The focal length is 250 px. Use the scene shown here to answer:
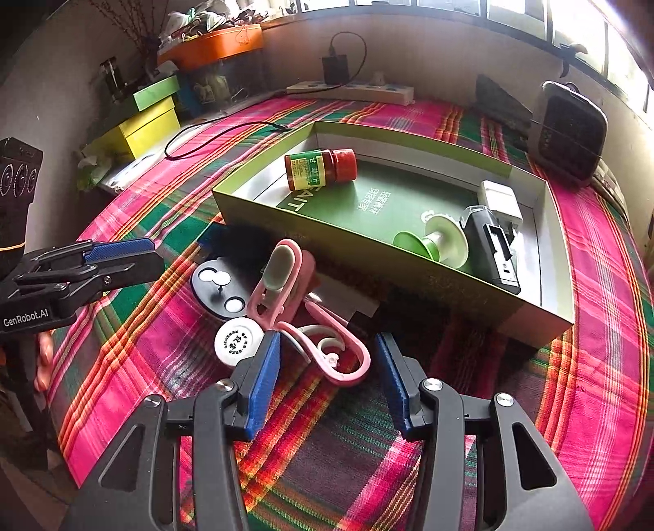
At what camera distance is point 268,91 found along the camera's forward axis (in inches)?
20.82

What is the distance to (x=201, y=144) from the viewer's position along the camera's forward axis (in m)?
0.334

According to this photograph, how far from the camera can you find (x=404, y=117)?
0.313 meters

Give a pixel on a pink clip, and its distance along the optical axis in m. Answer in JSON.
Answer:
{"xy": [294, 278], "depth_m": 0.122}

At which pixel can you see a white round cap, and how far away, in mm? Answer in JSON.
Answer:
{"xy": [239, 339], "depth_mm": 115}

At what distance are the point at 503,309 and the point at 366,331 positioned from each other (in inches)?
2.89

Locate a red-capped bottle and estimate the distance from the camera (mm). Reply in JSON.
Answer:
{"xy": [321, 163], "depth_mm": 183}

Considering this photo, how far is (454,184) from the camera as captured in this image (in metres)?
0.196

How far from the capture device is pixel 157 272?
5.09 inches

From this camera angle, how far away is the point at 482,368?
0.109 metres

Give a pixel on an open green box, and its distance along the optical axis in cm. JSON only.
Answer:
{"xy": [409, 143], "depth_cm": 20.2}

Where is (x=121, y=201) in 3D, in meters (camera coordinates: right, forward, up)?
(-0.308, 0.275, 0.111)

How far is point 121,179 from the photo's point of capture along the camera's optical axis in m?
0.337

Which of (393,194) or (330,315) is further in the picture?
(393,194)

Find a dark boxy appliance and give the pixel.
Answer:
(568,131)

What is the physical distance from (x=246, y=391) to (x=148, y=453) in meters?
0.040

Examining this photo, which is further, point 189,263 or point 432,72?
point 432,72

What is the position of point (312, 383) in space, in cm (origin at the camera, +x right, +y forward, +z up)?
(-0.7, 11.8, -5.4)

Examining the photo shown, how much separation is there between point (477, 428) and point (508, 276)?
3.56 inches

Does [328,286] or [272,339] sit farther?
[328,286]

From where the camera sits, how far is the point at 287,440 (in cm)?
10.1

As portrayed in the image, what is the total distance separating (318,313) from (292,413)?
0.171ft

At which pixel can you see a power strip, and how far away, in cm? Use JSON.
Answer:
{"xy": [352, 92], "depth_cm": 37.8}
